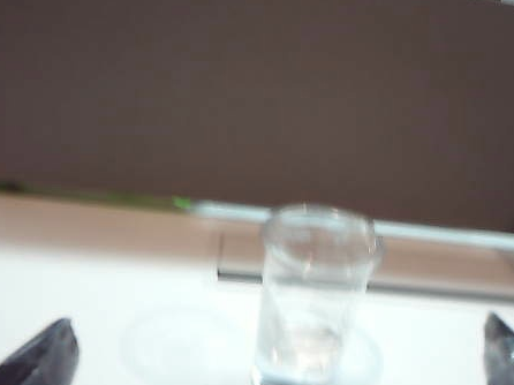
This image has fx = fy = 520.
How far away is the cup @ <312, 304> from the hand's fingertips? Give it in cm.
29.5 cm
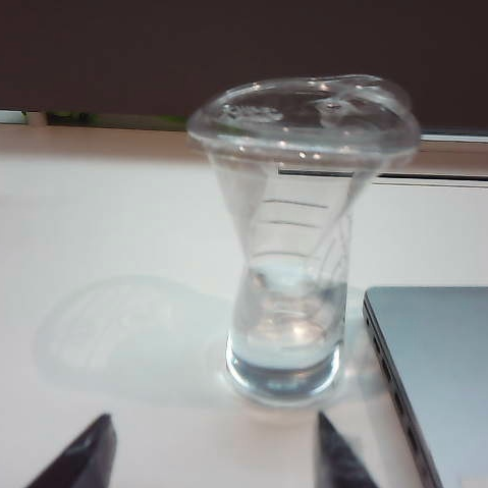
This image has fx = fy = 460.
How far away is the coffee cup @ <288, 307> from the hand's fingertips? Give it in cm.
12.8 cm
